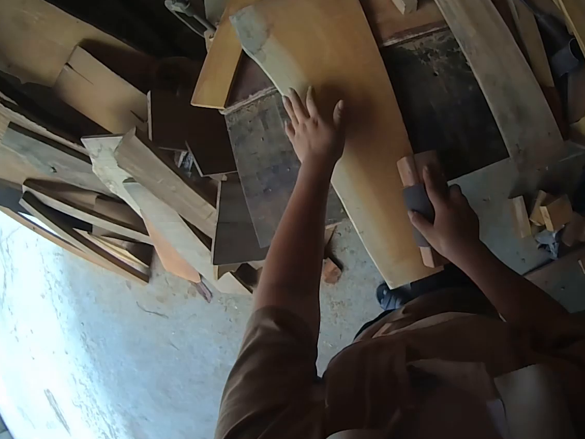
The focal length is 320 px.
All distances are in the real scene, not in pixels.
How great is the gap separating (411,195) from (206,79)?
458mm

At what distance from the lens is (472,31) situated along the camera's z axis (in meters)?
0.418

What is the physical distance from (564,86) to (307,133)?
20.96 inches

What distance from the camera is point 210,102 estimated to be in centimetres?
59.2

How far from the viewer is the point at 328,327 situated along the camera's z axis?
133.8 centimetres

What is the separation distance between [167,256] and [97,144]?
2.041 ft

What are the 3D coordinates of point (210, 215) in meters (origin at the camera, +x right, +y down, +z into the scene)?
(-0.270, -0.008, 1.014)

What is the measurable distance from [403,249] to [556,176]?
1073mm

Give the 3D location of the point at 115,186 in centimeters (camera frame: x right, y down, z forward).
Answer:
(-66.8, -10.1, 104.9)

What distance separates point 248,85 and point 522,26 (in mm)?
545

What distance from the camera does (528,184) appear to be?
3.512 ft

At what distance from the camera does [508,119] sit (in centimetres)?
41.0

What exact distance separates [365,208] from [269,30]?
38.6 cm

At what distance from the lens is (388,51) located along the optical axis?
51.5 cm

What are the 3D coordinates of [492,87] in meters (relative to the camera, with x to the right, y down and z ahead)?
(0.323, -0.215, 0.413)

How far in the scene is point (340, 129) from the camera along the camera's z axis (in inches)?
18.80

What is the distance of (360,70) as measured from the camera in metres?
0.505

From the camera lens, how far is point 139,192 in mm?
969
